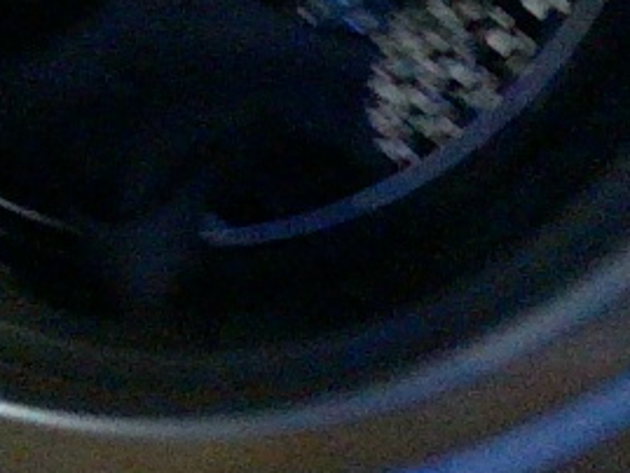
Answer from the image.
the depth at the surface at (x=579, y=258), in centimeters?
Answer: 38.5
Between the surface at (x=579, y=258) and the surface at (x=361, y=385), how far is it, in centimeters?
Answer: 10.1
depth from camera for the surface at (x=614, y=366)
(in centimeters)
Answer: 40.0
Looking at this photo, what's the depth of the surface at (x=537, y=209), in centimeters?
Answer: 41.7
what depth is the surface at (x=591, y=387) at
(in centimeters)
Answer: 40.4
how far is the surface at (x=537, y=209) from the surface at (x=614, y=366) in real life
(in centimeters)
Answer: 7.3
